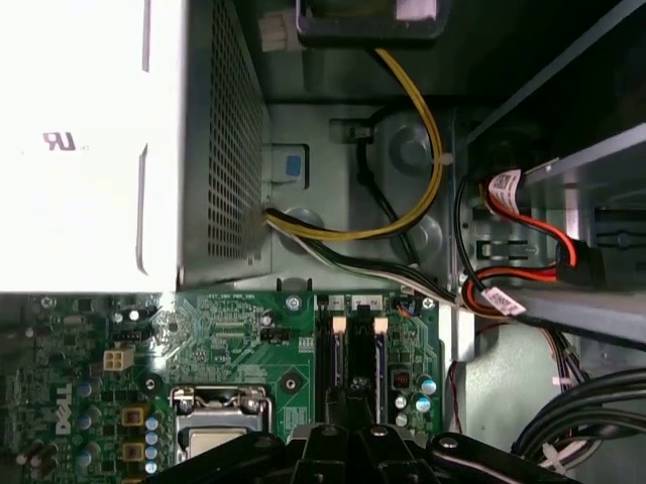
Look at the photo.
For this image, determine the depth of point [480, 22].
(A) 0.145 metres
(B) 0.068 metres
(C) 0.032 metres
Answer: (A) 0.145 metres
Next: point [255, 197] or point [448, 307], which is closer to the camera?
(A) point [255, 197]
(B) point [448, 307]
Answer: (A) point [255, 197]
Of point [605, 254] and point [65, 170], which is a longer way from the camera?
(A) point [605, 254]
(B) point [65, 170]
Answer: (A) point [605, 254]
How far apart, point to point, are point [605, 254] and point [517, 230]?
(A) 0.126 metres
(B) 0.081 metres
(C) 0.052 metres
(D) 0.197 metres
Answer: (C) 0.052 metres
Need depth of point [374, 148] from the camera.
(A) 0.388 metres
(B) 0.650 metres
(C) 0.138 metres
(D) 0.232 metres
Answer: (D) 0.232 metres
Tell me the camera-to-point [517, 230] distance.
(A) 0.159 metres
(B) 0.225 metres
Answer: (B) 0.225 metres
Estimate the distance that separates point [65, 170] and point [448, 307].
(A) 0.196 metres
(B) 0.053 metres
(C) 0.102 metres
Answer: (A) 0.196 metres
